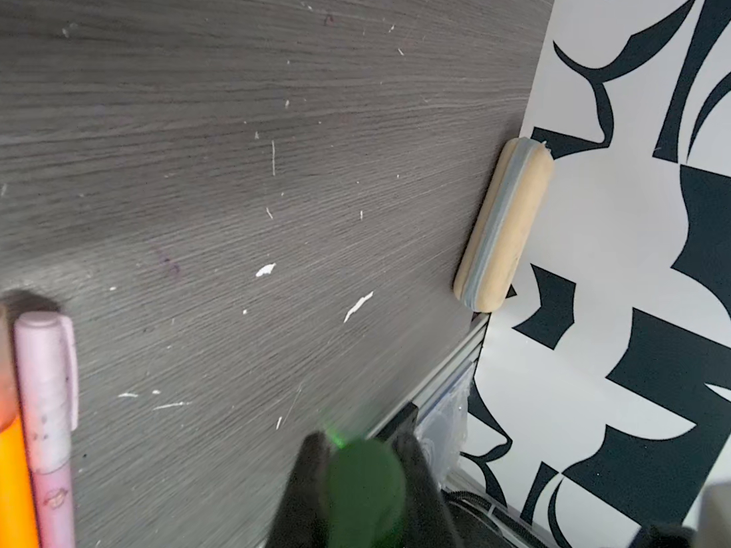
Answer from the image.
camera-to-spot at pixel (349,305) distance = 326 millimetres
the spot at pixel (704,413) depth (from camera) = 546 millimetres
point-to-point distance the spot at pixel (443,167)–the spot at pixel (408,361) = 195 millimetres
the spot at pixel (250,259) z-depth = 223 millimetres
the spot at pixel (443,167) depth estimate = 367 millimetres
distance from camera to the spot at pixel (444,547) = 70 millimetres
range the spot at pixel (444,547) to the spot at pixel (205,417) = 201 millimetres
